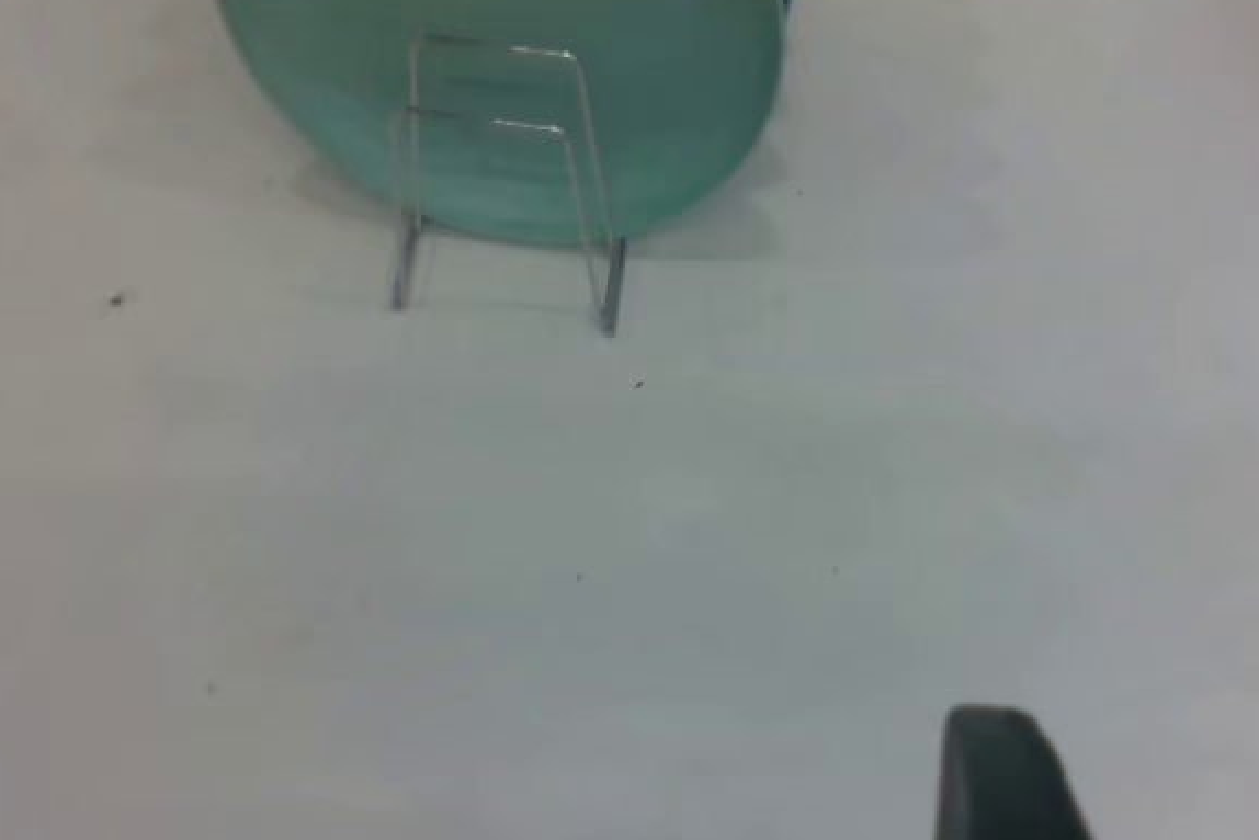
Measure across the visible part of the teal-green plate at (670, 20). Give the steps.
True size ≈ 19.9 cm
Edge pixels: (264, 88), (775, 88)
Apparent size = 775 - 264 = 511 px
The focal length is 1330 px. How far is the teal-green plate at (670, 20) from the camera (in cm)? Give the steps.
Depth = focal length · true size / apparent size = 1330 · 19.9 / 511 = 51.8 cm
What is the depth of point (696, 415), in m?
0.514
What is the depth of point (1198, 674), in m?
0.464
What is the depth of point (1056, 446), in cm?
51.2
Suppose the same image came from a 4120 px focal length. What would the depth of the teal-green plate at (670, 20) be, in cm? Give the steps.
Depth = focal length · true size / apparent size = 4120 · 19.9 / 511 = 160.4 cm
